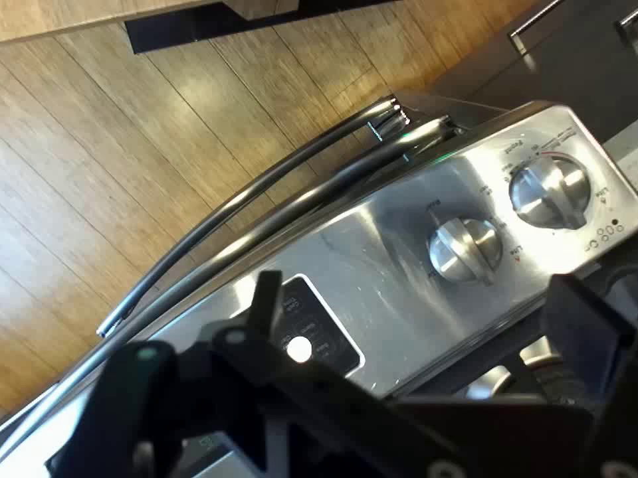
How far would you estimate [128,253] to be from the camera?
1.325m

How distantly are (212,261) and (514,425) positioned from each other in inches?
17.20

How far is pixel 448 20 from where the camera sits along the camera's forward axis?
3.767 ft

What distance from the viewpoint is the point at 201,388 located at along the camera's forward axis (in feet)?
0.365

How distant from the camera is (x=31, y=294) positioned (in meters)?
1.366

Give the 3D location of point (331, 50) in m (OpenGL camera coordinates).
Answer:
(0.029, 0.448, -1.161)

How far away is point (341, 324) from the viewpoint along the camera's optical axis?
377mm

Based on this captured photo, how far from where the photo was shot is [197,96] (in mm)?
1189

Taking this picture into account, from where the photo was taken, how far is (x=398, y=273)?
1.198ft

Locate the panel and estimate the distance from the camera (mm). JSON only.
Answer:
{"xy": [328, 338], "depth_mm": 382}

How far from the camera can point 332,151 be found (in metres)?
1.247

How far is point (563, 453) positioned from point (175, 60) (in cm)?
123.1

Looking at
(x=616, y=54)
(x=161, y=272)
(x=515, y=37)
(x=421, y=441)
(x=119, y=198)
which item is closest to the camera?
(x=421, y=441)

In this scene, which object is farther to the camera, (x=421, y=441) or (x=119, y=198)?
(x=119, y=198)

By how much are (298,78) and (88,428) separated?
117.2 cm

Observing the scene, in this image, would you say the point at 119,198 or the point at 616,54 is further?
the point at 119,198

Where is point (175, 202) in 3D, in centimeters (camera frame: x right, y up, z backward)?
(-37.4, 9.6, -127.7)

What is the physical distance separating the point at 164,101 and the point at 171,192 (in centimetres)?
22.8
